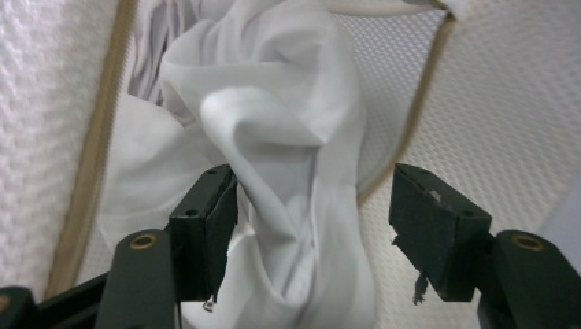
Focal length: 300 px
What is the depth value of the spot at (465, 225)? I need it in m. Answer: ~0.068 m.
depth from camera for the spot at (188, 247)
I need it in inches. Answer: ~2.8 in.
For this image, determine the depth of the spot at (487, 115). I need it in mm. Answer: ~160 mm.
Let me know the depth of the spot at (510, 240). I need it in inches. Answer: ~2.5 in.
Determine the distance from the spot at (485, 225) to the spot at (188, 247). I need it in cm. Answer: ~7.0 cm.
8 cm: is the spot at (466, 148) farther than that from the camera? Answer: Yes.
